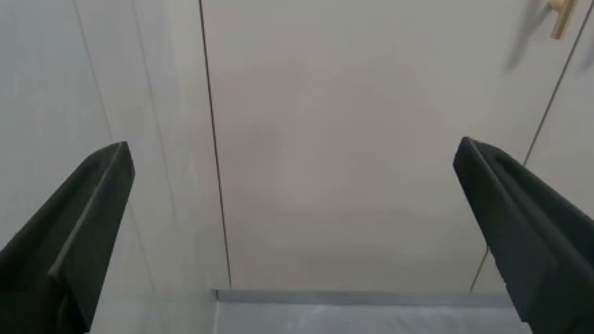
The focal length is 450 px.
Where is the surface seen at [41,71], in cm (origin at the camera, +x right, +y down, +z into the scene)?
(-12.1, -4.6, 20.2)

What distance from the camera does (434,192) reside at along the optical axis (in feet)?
1.997

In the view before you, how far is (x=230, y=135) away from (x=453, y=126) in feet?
0.874

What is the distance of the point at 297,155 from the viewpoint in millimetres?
555

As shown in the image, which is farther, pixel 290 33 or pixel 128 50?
pixel 290 33

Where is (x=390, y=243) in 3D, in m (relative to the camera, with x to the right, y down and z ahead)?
(0.141, 0.117, 0.679)

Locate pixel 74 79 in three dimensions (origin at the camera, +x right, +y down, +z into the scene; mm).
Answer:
(-120, -47, 231)

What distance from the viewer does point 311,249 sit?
2.244 ft

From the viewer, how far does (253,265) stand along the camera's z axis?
2.321 ft

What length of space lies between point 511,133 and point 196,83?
381 millimetres

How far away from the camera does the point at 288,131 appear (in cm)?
52.9

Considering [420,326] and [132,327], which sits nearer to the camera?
[132,327]

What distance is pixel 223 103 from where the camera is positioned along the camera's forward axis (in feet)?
1.635

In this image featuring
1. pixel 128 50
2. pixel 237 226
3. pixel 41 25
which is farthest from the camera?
pixel 237 226

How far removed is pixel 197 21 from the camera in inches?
17.27

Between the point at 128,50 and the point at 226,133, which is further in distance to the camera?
the point at 226,133

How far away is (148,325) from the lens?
15.40 inches

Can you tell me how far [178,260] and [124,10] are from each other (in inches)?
11.57

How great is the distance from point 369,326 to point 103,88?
2.258ft

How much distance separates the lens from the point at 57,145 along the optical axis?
0.719 feet

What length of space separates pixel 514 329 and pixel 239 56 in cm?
72.3

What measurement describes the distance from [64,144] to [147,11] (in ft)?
0.583

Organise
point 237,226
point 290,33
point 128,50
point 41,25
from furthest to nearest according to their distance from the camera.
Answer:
point 237,226 > point 290,33 > point 128,50 > point 41,25
